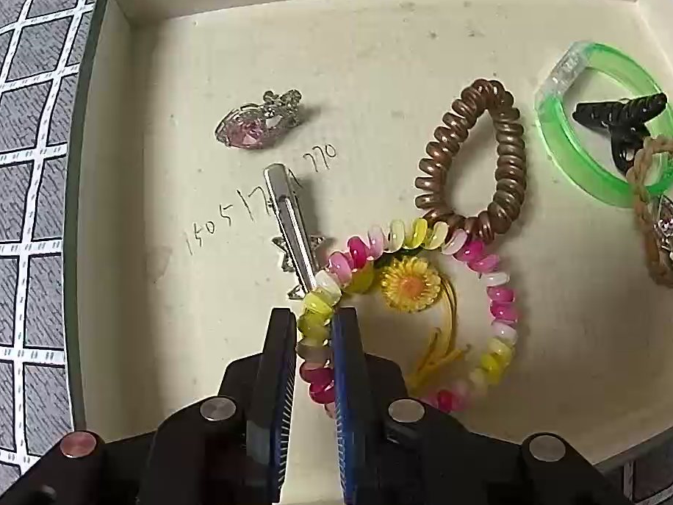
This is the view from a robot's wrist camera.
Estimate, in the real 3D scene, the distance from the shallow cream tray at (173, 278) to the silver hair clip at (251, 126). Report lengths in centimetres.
6.0 cm

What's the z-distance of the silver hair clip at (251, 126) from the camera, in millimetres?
156 mm

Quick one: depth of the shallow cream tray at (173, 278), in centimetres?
15.2 cm

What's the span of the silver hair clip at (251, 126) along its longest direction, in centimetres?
3.2 cm

